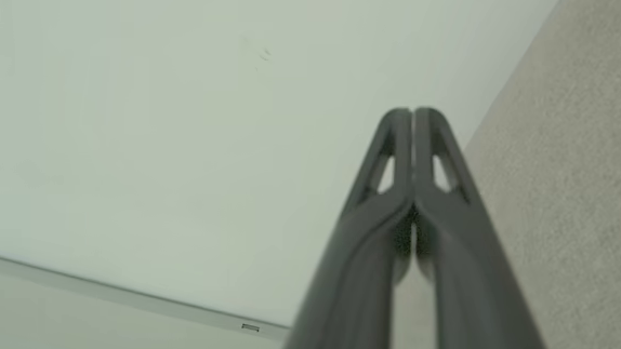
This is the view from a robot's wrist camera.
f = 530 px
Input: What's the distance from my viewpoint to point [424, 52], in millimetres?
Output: Around 658 mm.
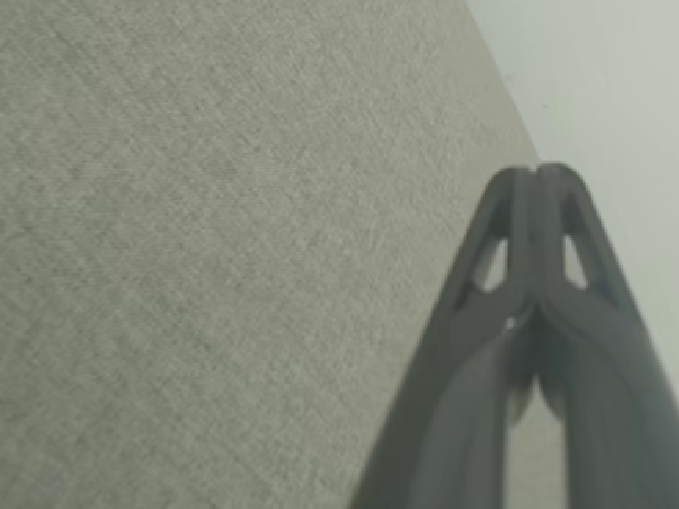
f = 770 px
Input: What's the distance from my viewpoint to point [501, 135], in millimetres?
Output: Around 411 mm.
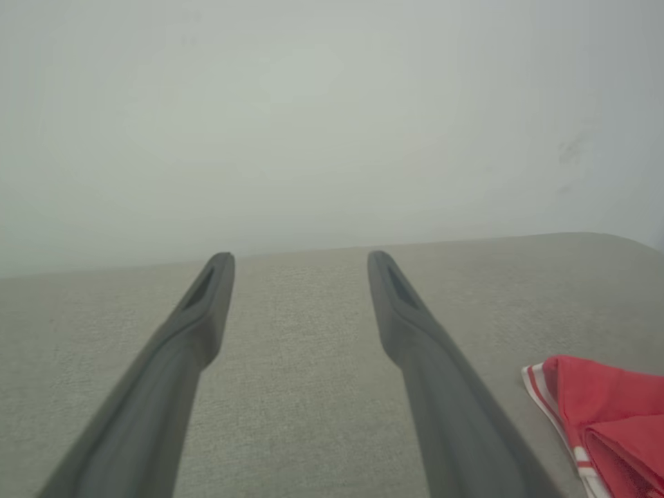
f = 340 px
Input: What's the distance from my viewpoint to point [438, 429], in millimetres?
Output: Around 64 mm.
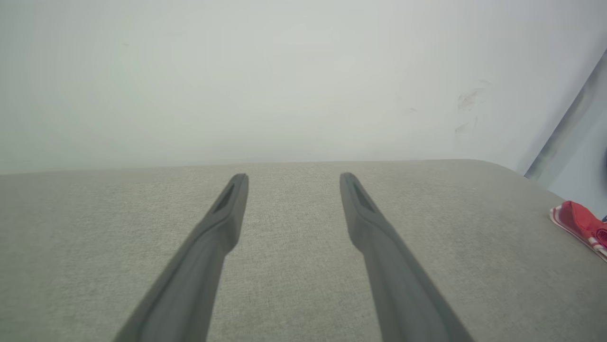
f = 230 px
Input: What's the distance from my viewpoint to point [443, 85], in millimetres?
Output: Around 626 mm.
